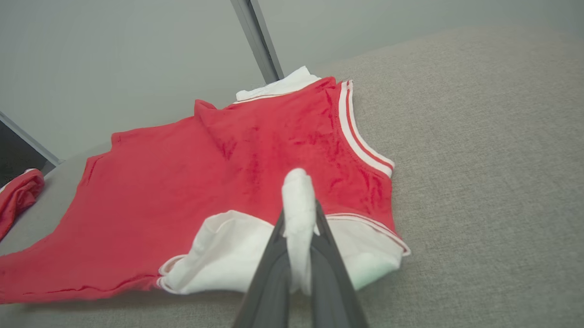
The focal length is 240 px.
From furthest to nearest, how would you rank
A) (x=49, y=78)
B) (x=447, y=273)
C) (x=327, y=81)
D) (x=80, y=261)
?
(x=49, y=78)
(x=327, y=81)
(x=80, y=261)
(x=447, y=273)

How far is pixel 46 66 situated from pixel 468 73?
113.3cm

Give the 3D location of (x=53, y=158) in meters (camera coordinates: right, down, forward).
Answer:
(-1.015, -0.023, 1.000)

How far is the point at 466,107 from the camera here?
0.235 meters

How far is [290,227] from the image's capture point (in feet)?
0.256

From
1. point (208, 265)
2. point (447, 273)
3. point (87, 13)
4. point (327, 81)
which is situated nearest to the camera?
point (208, 265)

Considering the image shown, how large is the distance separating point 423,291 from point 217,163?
23.5 centimetres

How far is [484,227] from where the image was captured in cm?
15.3

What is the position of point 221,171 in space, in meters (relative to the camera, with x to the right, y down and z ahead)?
(-0.078, 0.009, 0.265)

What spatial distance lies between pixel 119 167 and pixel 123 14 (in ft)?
1.870

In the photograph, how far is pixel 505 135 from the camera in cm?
19.7

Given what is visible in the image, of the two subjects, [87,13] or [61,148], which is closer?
[87,13]

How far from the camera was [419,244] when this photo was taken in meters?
0.158

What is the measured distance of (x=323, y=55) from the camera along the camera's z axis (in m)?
0.737

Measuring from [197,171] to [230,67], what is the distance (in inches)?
22.91

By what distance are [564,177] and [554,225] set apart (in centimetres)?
4.4

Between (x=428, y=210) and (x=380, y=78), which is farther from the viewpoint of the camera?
(x=380, y=78)

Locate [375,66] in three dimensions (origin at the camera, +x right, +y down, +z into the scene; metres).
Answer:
(0.126, -0.146, 0.367)

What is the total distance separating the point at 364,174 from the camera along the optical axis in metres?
0.199

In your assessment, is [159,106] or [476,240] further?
[159,106]

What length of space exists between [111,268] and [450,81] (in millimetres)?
407

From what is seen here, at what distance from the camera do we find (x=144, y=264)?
0.665ft

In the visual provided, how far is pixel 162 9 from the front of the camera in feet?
2.205
